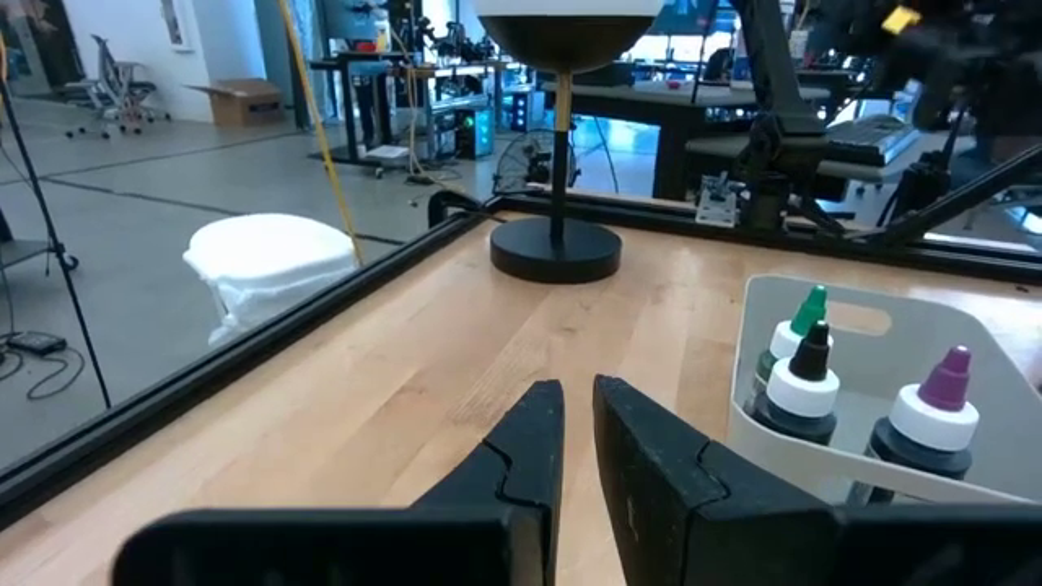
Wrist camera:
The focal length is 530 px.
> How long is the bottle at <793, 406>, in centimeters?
about 5.2 centimeters
